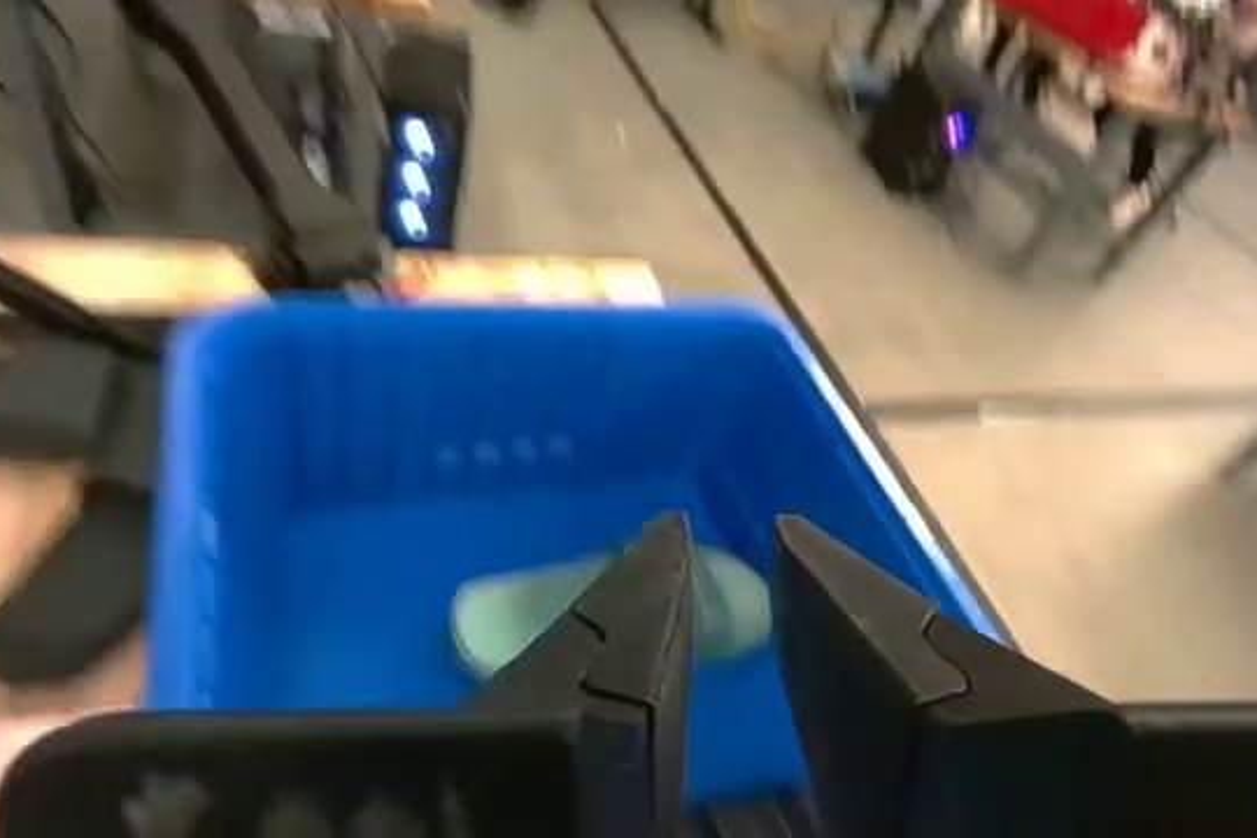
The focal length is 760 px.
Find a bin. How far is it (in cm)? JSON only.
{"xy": [413, 450], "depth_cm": 59.2}
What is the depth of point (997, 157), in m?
3.406
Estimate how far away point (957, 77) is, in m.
3.261
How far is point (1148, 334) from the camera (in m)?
3.297
